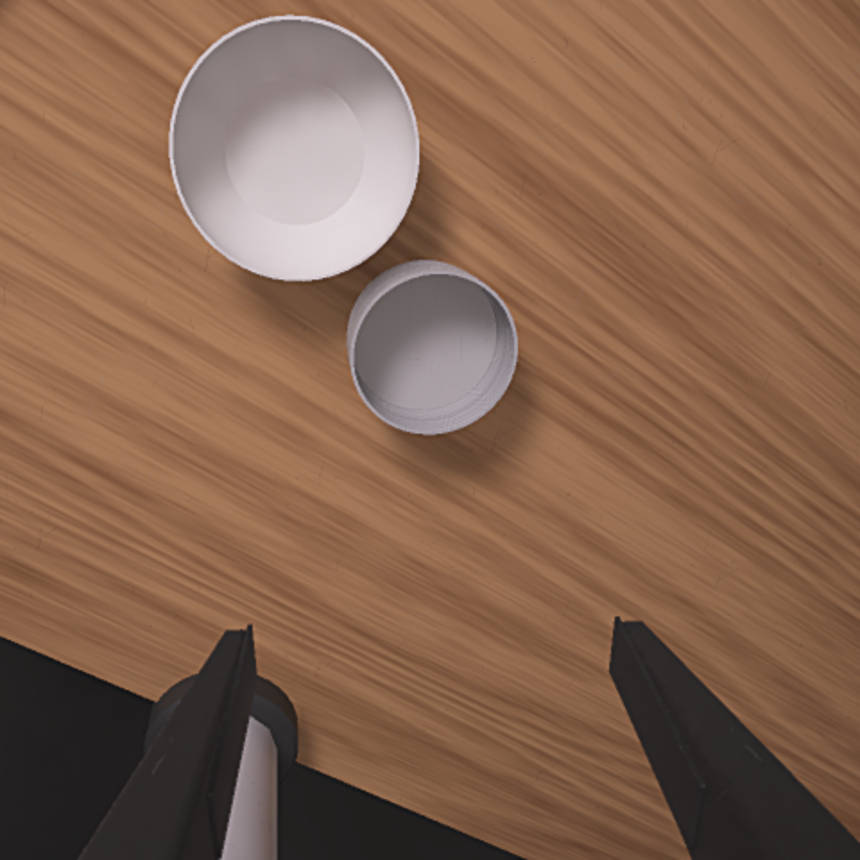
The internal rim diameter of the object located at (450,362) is 75 mm.
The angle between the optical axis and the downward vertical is 25 degrees.
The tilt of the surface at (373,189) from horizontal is 42 degrees.
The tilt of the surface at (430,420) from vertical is 2 degrees.
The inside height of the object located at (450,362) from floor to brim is 28 mm.
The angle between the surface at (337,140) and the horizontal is 0 degrees.
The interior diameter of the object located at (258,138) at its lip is 100 mm.
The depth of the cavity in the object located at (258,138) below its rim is 27 mm.
